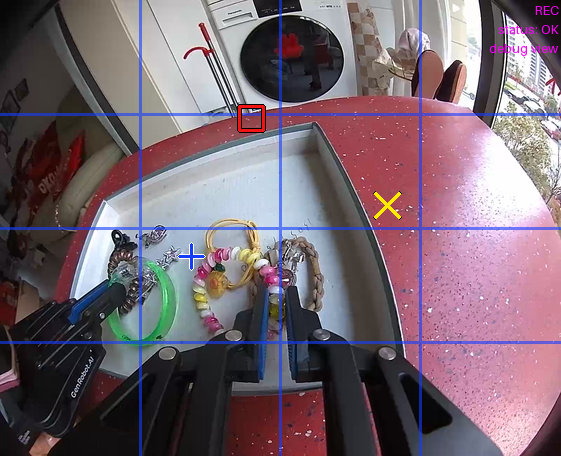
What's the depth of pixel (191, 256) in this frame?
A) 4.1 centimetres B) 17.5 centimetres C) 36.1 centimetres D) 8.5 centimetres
B) 17.5 centimetres
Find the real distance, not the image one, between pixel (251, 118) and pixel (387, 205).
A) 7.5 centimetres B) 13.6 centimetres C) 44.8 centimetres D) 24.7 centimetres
D) 24.7 centimetres
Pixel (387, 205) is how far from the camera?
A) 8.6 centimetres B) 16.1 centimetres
B) 16.1 centimetres
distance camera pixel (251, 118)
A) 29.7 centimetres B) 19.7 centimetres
A) 29.7 centimetres
